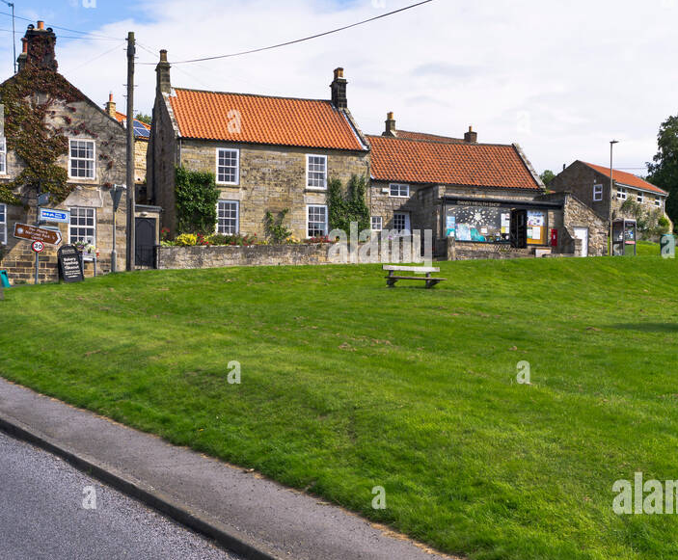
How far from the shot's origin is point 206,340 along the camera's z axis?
1630 centimetres

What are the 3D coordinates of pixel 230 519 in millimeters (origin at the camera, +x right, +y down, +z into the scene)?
(-1057, 2356, 7564)

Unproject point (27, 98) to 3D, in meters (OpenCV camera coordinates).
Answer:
(-16.05, -9.36, 40.69)

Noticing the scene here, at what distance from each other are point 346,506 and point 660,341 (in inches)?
447

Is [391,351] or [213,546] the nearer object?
[213,546]

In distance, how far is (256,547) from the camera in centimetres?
678

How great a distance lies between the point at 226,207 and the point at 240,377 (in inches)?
1322

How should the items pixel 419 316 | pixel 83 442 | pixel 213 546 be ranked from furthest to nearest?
1. pixel 419 316
2. pixel 83 442
3. pixel 213 546

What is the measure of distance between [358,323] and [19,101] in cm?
2943

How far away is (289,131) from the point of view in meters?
47.3

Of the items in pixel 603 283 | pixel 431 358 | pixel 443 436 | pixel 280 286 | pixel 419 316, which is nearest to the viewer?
pixel 443 436

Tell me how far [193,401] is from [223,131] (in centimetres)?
3573

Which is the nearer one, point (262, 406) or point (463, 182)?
point (262, 406)

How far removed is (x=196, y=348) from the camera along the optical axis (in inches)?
604

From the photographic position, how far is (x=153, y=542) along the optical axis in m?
7.26

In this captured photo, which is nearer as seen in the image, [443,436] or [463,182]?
[443,436]

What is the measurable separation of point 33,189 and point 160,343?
1110 inches

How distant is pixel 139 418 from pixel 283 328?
6.96 metres

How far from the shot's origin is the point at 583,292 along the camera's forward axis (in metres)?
31.2

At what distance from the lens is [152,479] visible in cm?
890

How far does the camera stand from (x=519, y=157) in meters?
55.4

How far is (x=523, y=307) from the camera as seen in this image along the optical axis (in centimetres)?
2351

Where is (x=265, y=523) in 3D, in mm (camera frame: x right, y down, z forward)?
(-701, 2355, 7392)
